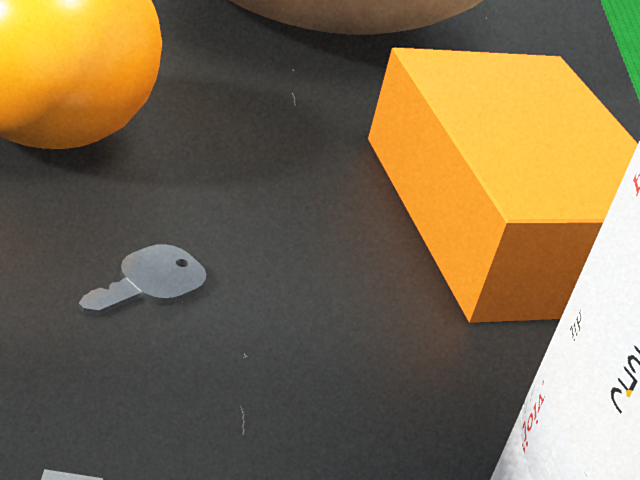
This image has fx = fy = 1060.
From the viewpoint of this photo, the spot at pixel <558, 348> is 231 mm away.
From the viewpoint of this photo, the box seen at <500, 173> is 335 mm away.
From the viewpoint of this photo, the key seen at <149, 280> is 320 mm away.
